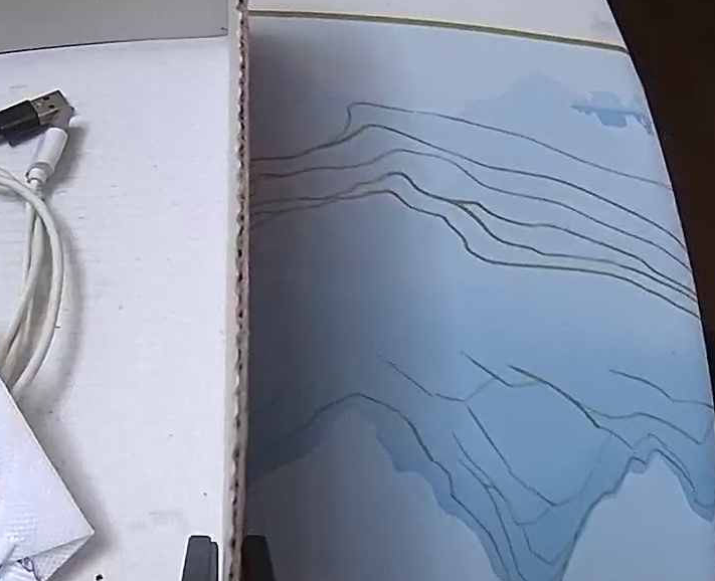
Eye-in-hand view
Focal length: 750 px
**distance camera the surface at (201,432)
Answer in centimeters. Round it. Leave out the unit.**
19

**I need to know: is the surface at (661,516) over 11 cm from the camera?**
Yes.

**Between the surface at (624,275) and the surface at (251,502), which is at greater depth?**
surface at (624,275)

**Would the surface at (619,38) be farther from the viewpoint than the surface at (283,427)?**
Yes.

